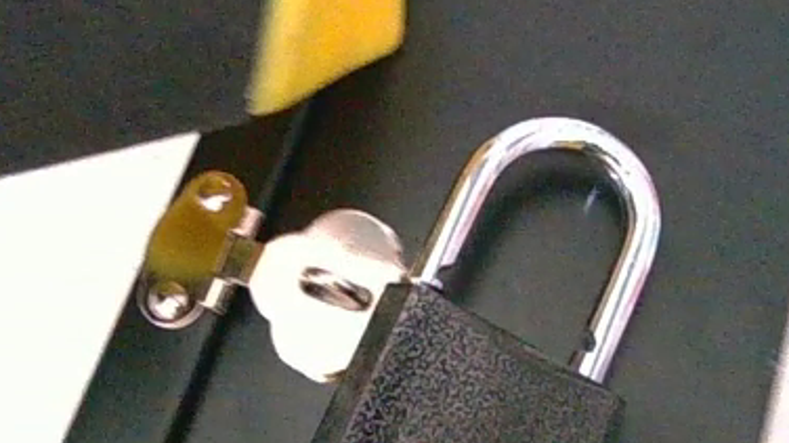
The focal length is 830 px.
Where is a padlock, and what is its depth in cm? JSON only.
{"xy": [452, 441], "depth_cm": 8.8}
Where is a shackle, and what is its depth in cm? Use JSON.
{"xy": [540, 133], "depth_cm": 10.7}
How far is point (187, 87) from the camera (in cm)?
8.8
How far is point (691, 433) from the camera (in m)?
0.098
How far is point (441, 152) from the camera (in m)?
0.116
